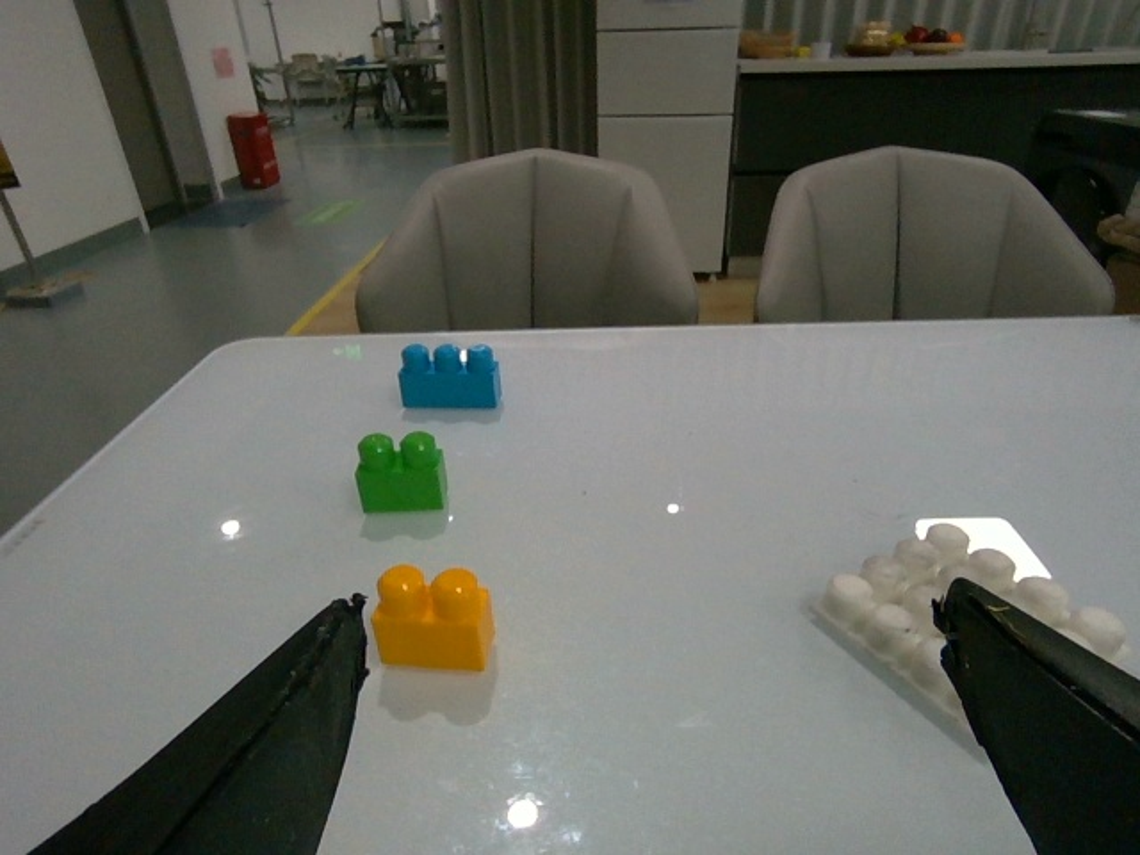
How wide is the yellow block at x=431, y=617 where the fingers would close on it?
6.9 centimetres
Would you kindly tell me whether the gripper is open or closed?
It is open.
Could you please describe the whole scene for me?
A glossy white table holds a few colourful toy building blocks on the left and a white studded plate on the right, with dark gripper fingers reaching in from the bottom corners. Two grey upholstered chairs stand behind the table. Further back are a curtain, white cabinets, a dark counter with fruit on it, and an open area with a grey floor.
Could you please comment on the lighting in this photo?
The indoor lighting is rather dim, with bright spots of light reflecting off the shiny tabletop.
